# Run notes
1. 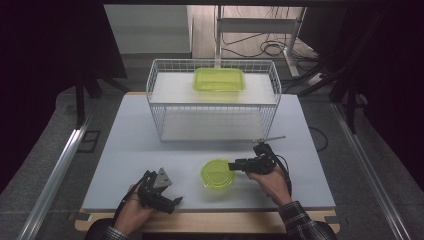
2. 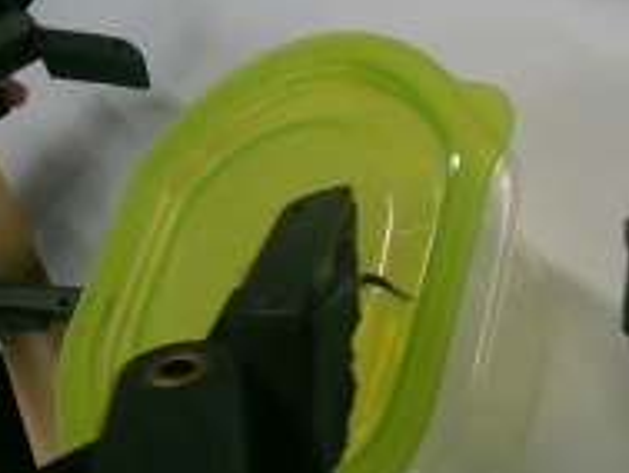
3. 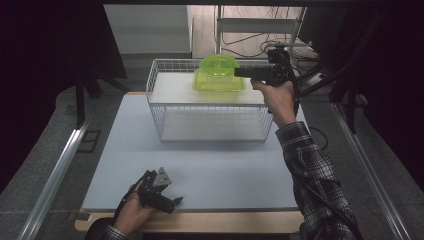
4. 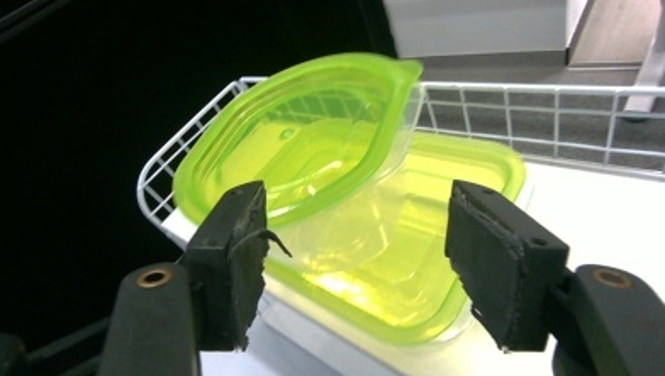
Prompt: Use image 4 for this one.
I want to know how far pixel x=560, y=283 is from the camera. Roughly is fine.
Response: 71mm.

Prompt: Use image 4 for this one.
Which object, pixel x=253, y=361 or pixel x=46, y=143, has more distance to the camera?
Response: Pixel x=46, y=143.

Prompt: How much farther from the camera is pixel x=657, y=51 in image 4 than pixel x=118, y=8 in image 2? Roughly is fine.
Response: 907mm.

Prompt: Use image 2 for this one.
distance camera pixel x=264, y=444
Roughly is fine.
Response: 79mm.

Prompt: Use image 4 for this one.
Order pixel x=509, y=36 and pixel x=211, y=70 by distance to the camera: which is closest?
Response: Pixel x=211, y=70.

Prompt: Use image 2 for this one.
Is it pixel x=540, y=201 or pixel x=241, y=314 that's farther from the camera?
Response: Pixel x=540, y=201.

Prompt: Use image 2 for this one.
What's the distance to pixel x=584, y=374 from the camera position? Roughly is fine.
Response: 152mm.

